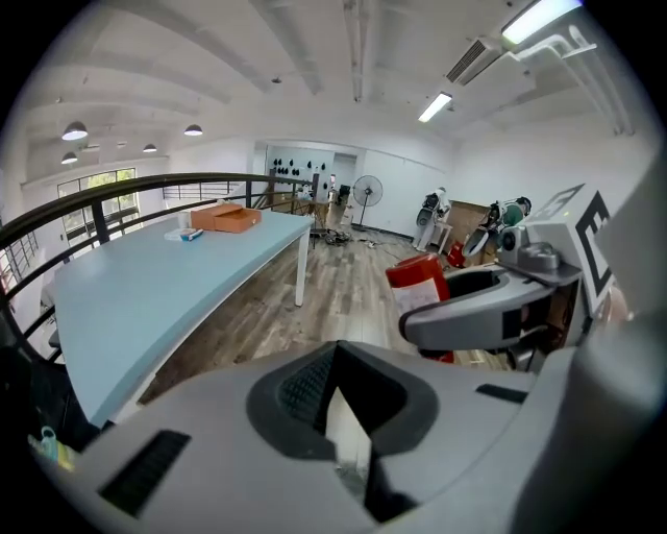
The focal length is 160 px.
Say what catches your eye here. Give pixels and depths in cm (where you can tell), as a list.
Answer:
- dark railing [125,197]
- fan [367,193]: 394.2 cm
- light blue table [156,287]
- orange box [224,217]

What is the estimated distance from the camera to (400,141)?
326.7 centimetres

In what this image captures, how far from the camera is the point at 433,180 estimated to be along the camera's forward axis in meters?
3.57

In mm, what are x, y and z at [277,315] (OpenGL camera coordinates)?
(-458, -402, -1206)

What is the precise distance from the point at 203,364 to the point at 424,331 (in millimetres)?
1187

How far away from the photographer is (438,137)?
3.01 m

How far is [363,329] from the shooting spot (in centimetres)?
123.7

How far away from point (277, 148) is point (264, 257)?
714.4 cm

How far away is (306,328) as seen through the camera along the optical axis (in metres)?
1.15

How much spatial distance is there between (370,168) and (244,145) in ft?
12.67

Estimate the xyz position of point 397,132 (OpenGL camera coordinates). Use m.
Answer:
(1.663, 3.485, -3.173)

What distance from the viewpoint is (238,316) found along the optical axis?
1.10 meters

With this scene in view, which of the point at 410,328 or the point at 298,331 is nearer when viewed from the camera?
the point at 410,328

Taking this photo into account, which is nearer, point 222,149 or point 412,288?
point 412,288

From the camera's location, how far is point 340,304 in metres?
1.48

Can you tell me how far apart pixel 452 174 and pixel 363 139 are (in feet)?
8.79

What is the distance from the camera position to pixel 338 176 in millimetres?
5194

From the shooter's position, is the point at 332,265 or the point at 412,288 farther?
the point at 332,265
